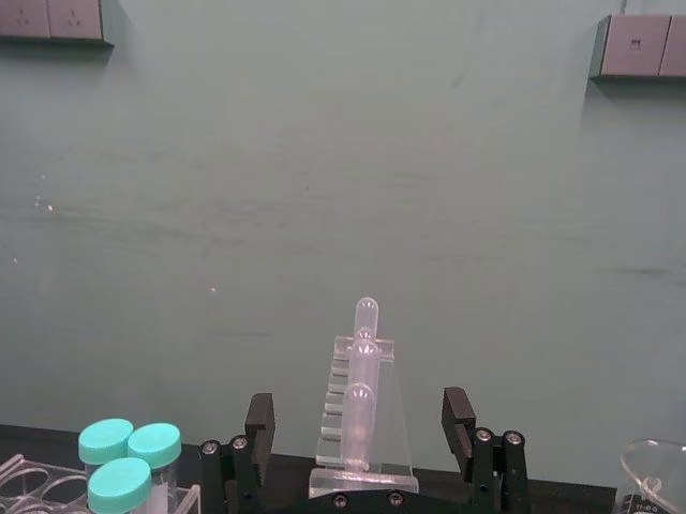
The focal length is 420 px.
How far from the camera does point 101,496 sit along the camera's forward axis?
0.239m

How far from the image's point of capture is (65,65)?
73.8 cm

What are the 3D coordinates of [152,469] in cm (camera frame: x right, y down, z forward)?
(-12.4, 13.9, 27.4)

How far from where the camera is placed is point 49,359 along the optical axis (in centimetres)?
87.2

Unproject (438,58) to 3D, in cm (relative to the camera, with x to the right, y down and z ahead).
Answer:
(15.9, -32.6, 68.2)

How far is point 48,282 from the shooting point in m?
0.831

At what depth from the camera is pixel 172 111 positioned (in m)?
0.739

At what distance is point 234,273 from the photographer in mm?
803

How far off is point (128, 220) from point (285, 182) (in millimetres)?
312

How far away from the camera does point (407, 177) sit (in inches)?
28.72

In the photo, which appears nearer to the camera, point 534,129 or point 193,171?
point 534,129

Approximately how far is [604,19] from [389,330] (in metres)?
0.615

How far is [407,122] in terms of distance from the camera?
70.9cm

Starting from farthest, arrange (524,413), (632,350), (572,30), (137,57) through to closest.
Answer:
1. (524,413)
2. (632,350)
3. (137,57)
4. (572,30)

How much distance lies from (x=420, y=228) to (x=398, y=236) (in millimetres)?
42

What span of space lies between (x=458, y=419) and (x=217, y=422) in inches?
33.65

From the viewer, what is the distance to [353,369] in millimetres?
199

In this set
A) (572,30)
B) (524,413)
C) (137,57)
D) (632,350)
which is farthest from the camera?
(524,413)

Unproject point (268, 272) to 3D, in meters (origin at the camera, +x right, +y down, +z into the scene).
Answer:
(-0.137, 0.027, 0.797)

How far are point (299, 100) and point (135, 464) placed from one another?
606 millimetres

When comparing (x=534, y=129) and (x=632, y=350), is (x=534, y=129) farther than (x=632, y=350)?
No

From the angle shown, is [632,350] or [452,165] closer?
[452,165]

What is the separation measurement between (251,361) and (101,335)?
0.311m
